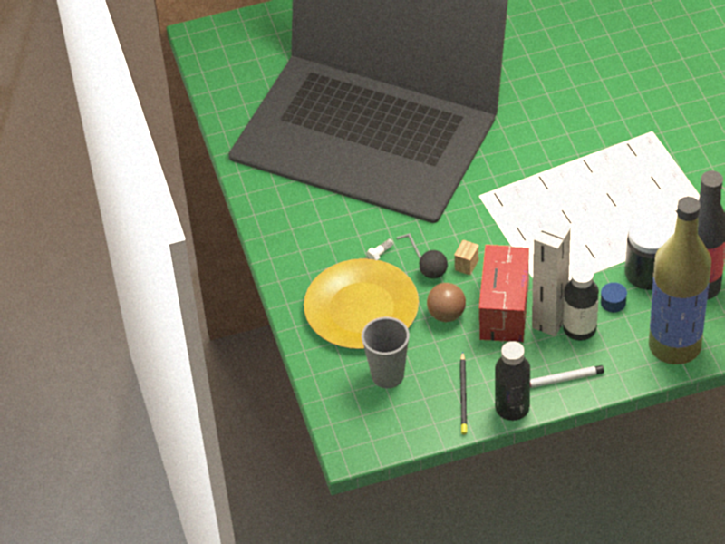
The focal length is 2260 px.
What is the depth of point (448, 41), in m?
3.473
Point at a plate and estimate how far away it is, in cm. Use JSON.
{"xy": [358, 299], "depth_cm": 330.6}
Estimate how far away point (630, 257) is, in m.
3.259
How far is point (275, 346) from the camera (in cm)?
431.8
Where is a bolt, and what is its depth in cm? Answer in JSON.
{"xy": [379, 249], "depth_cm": 335.1}
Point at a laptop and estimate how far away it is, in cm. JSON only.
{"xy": [381, 100], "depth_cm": 354.9}
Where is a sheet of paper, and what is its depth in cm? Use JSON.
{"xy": [593, 200], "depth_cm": 341.1}
